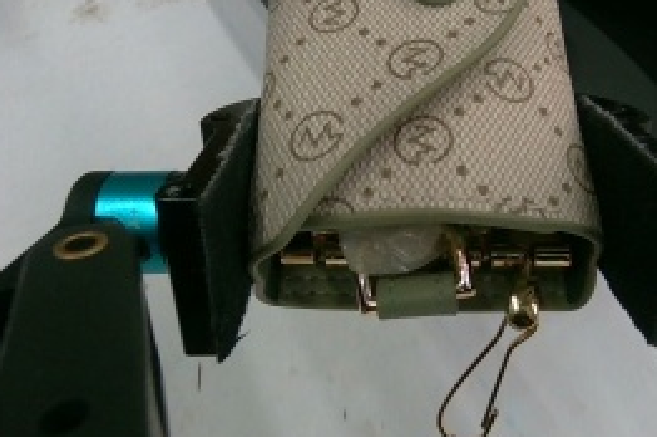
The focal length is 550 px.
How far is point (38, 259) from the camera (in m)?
0.07
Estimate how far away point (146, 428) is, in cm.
4.8
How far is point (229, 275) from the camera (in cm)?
8.7
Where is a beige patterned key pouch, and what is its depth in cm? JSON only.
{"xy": [425, 204], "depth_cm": 8.7}
